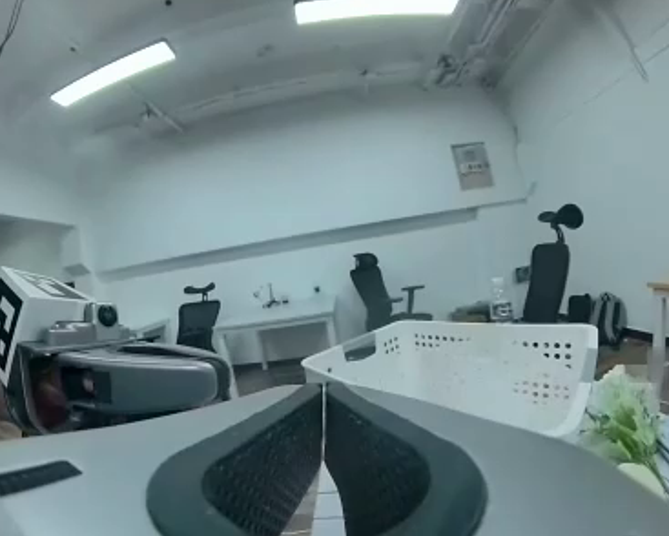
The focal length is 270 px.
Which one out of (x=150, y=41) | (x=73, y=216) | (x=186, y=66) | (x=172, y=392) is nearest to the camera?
(x=172, y=392)

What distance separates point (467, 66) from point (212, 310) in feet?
12.968

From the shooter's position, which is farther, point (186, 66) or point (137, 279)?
point (137, 279)

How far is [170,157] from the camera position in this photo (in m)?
2.933

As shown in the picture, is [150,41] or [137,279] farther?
[137,279]

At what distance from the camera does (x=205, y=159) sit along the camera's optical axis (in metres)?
2.940

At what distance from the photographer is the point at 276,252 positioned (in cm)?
305.4

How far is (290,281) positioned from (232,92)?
86.25 inches

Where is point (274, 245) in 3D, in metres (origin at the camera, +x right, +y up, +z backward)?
(-0.680, 0.255, -3.052)

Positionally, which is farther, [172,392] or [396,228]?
[396,228]

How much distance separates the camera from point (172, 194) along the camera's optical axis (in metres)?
2.952

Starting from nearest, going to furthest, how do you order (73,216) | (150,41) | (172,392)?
1. (172,392)
2. (150,41)
3. (73,216)

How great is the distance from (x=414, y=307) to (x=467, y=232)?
3.499 ft

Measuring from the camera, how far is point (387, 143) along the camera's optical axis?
295.0 centimetres

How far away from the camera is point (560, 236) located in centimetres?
130.6

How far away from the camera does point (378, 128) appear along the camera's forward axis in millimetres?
2942

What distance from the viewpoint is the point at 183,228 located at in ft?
9.748

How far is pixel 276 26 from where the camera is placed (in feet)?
6.266

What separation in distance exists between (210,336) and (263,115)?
99.70 inches

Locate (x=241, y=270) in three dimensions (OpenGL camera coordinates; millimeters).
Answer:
(-1066, -38, -3057)

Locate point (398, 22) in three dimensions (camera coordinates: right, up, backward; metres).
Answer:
(0.644, 2.358, -2.068)

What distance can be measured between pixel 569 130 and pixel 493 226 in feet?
4.443

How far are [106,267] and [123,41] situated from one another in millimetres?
2689
